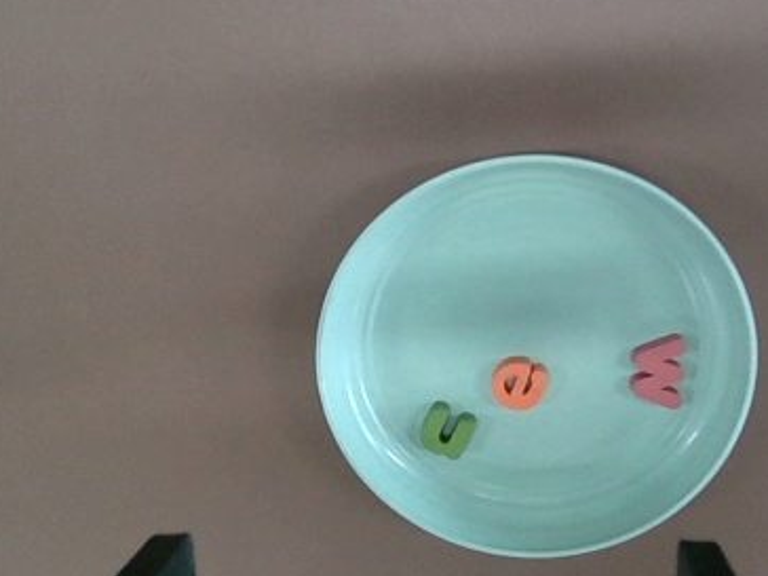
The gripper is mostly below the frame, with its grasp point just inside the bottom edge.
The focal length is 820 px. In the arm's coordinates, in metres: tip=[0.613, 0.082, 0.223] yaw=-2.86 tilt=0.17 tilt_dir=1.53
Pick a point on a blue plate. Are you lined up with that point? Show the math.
Blue plate: at (560, 264)
Spot straight below the gripper: (494, 256)
Error right in the picture ≈ 0.030 m
Error up in the picture ≈ -0.004 m
Picture right, in the arm's axes = (cos(yaw), sin(yaw)) = (cos(-2.86), sin(-2.86)) = (-0.961, -0.278)
Picture up, in the arm's axes = (-sin(yaw), cos(yaw)) = (0.278, -0.961)
Move = error right × picture right + error up × picture up = 0.030 × (-0.961, -0.278) + (-0.004) × (0.278, -0.961) = (-0.030, -0.004) m
Target = tip + move = (0.613, 0.082) + (-0.030, -0.004) = (0.583, 0.078) m
Length of the move = √((-0.030)² + (-0.004)²) = 0.030 m
Lined up (within 0.02 m)? 0.030 ≥ 0.02, so no
